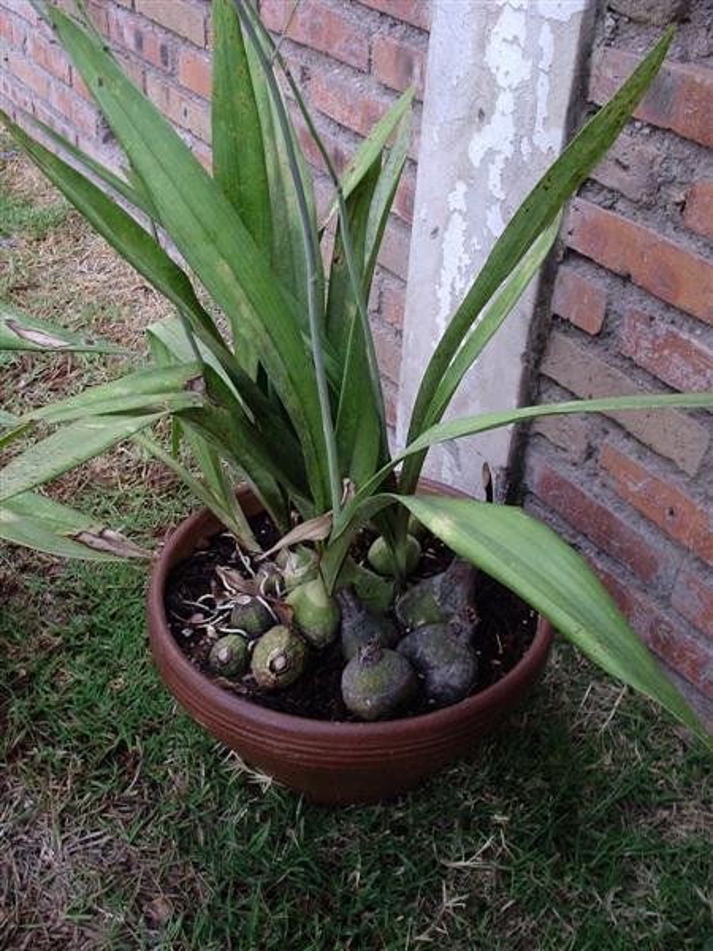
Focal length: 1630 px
### Do you know how wide the long strap-shaped leaf located at (208, 236) is? Use metres.
0.05 m.

### Which is further into the scene, the red brick located at (618, 384) or the plant stem located at (343, 235)?
The red brick.

### With the gripper opened to 0.45 m, will the pot rim fit between the fingers? True or false?
True.

### From the image, estimate how long the long strap-shaped leaf located at (208, 236) really is. Use metres.
0.44 m.

